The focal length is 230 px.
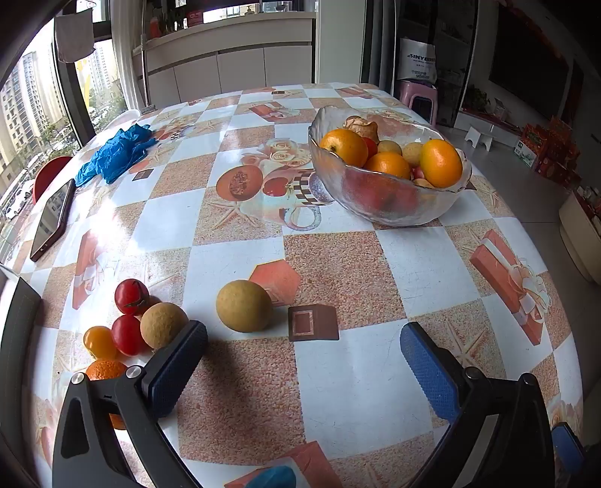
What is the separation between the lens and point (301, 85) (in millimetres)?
407

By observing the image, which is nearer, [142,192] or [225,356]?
[225,356]

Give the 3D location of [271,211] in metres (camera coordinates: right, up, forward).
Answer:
(-0.024, 0.034, 0.166)

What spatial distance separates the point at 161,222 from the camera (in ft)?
0.53

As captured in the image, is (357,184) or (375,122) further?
(375,122)

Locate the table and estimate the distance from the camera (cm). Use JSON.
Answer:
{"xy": [346, 259], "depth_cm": 14.1}

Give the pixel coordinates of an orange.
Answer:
[105,370]

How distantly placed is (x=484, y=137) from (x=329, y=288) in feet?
8.24

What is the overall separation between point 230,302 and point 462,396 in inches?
3.98

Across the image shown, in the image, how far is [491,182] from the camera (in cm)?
121.9

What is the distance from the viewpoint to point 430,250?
0.478 ft

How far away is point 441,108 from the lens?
145.9 cm

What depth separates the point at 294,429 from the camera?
85mm

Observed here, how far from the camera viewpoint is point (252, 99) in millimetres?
350

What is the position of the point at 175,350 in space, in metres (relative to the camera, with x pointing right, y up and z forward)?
(-0.052, -0.038, 0.078)

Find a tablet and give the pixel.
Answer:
[53,220]

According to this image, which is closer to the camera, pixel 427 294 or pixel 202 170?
pixel 427 294

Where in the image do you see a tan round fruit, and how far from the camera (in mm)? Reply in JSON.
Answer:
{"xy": [244, 306], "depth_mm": 99}

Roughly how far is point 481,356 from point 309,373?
0.10 metres

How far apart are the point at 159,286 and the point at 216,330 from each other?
5.3cm

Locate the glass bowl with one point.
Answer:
(391,203)

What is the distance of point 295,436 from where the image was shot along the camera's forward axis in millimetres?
83
